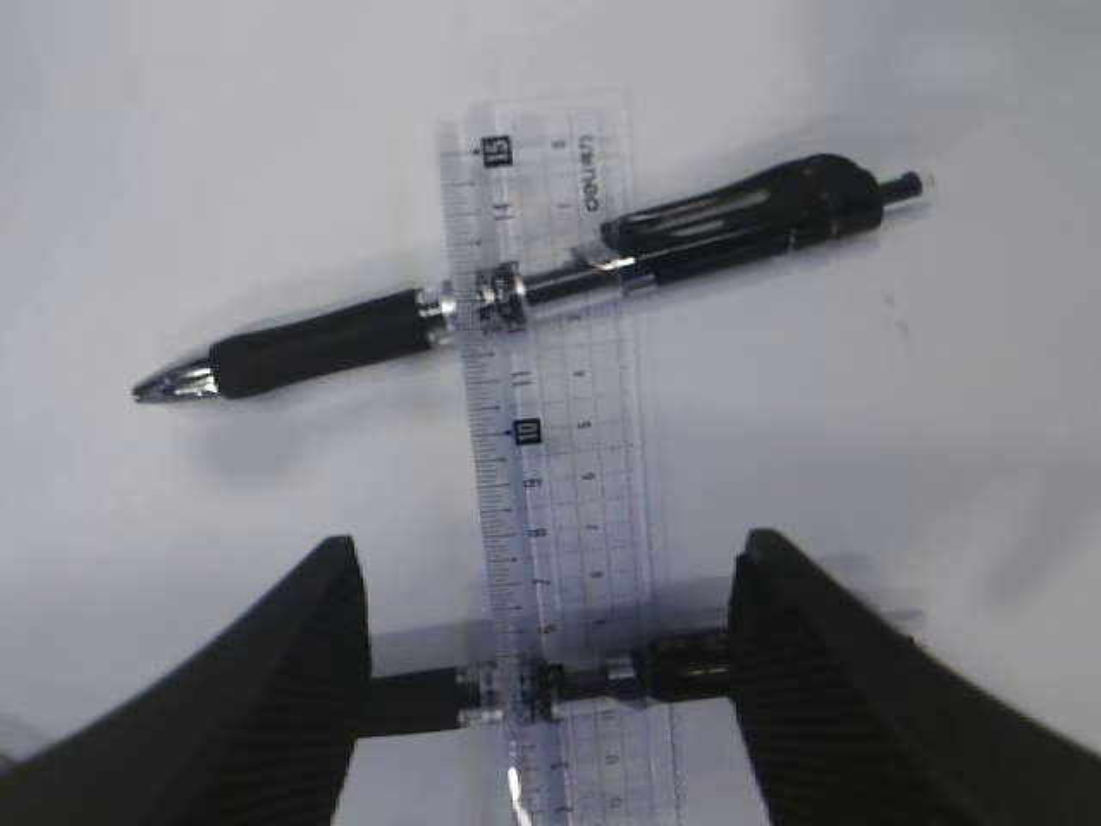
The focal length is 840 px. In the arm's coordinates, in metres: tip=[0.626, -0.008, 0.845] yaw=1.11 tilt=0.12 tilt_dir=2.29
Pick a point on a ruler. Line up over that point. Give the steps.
Ruler: at (537, 172)
Spot straight below the gripper: (529, 436)
Error right in the picture ≈ 0.002 m
Error up in the picture ≈ 0.050 m
Picture right, in the arm's axes = (cos(yaw), sin(yaw)) = (cos(1.11), sin(1.11)) = (0.445, 0.896)
Picture up, in the arm's axes = (-sin(yaw), cos(yaw)) = (-0.896, 0.445)
Move = error right × picture right + error up × picture up = 0.002 × (0.445, 0.896) + 0.050 × (-0.896, 0.445) = (-0.044, 0.024) m
Goal = tip + move = (0.626, -0.008) + (-0.044, 0.024) = (0.582, 0.016) m
Distance to move = √((-0.044)² + 0.024²) = 0.050 m
Already lined up (within 0.02 m)? 0.050 ≥ 0.02, so no
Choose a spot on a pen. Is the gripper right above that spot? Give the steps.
Pen: at (816, 198)
Spot straight below the gripper: (529, 436)
Error right in the picture ≈ 0.051 m
Error up in the picture ≈ 0.046 m
Picture right, in the arm's axes = (cos(yaw), sin(yaw)) = (cos(1.11), sin(1.11)) = (0.445, 0.896)
Picture up, in the arm's axes = (-sin(yaw), cos(yaw)) = (-0.896, 0.445)
Move = error right × picture right + error up × picture up = 0.051 × (0.445, 0.896) + 0.046 × (-0.896, 0.445) = (-0.019, 0.066) m
Goal = tip + move = (0.626, -0.008) + (-0.019, 0.066) = (0.607, 0.058) m
Distance to move = √((-0.019)² + 0.066²) = 0.069 m
Lined up (within 0.02 m)? 0.069 ≥ 0.02, so no
